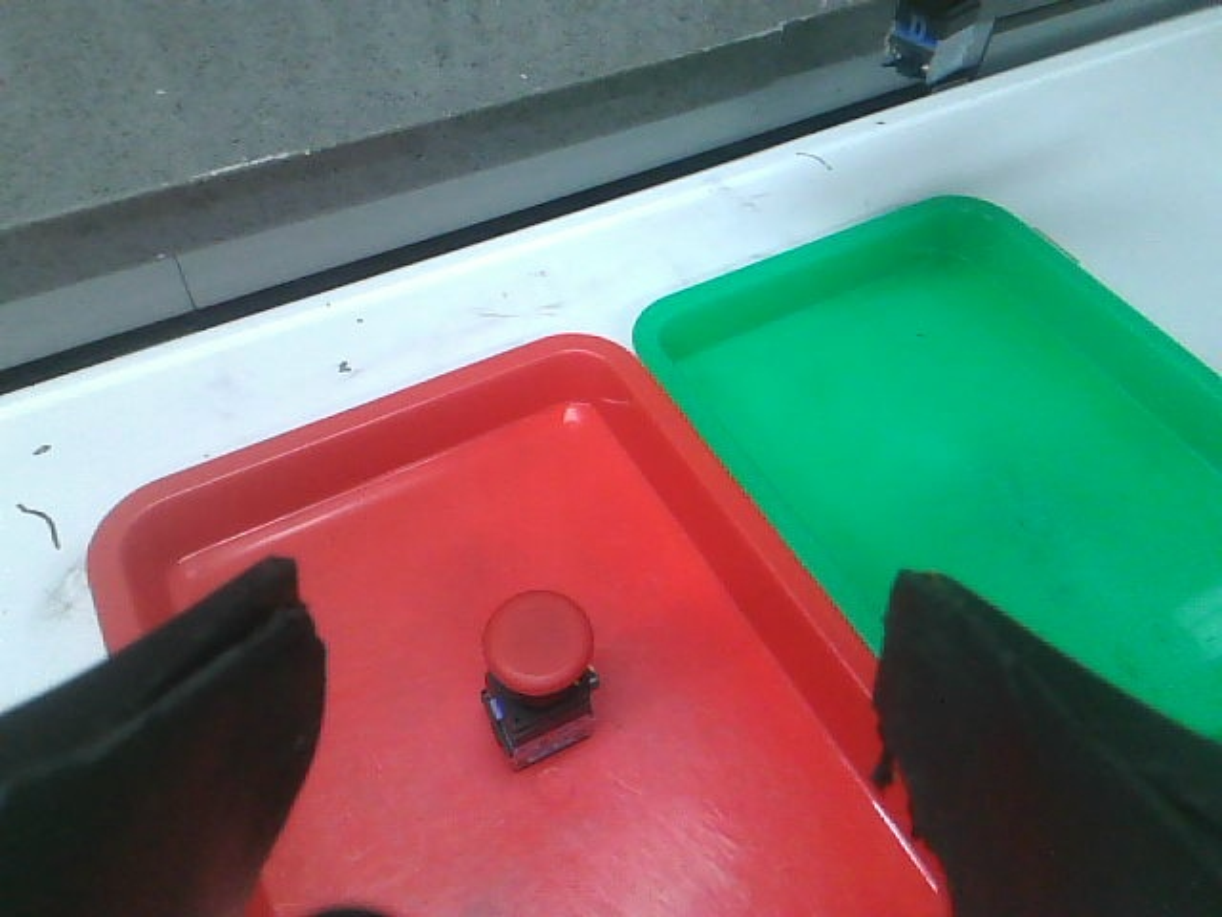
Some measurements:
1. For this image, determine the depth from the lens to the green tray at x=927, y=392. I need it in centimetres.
The depth is 50.1 cm.
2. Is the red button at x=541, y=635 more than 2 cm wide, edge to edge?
yes
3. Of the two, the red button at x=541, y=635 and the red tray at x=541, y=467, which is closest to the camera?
The red button is closest.
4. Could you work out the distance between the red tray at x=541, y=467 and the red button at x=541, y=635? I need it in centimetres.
~14.8 cm
